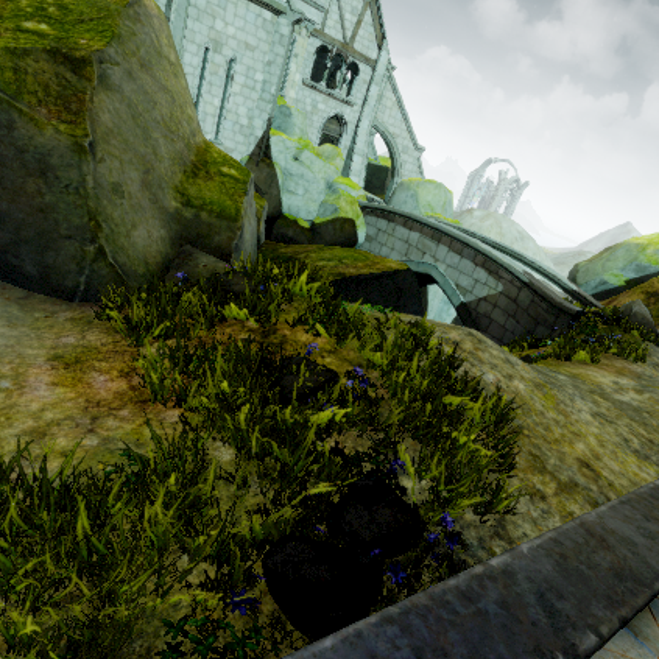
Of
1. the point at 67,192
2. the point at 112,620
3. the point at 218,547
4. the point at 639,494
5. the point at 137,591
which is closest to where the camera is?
the point at 112,620

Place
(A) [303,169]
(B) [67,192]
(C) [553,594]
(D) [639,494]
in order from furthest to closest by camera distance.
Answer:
1. (A) [303,169]
2. (B) [67,192]
3. (D) [639,494]
4. (C) [553,594]

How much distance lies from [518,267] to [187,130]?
11.9m

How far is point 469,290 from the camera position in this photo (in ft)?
59.6

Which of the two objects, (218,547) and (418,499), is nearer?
(218,547)

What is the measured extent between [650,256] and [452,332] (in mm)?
17767

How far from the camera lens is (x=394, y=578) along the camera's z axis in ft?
8.91

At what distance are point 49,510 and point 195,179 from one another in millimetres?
6575

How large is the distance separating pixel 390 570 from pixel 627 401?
7.11 meters

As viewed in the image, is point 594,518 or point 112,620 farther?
point 594,518

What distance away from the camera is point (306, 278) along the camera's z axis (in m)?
6.34

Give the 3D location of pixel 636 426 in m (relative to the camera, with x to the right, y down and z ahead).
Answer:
(4.45, 1.41, 6.85)

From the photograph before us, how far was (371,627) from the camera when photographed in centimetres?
222

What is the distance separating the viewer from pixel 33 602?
195cm

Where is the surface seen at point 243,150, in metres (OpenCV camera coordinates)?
(-3.43, -7.18, 21.74)

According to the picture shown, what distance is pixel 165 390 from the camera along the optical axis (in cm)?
399

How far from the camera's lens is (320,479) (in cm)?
348

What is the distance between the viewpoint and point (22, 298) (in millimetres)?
5348

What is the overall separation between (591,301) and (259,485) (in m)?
17.6

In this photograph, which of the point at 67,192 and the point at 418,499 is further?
the point at 67,192

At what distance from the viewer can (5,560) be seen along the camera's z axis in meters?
2.24

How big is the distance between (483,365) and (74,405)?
178 inches

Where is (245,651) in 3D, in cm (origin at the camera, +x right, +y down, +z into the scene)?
(-39, 148, 215)
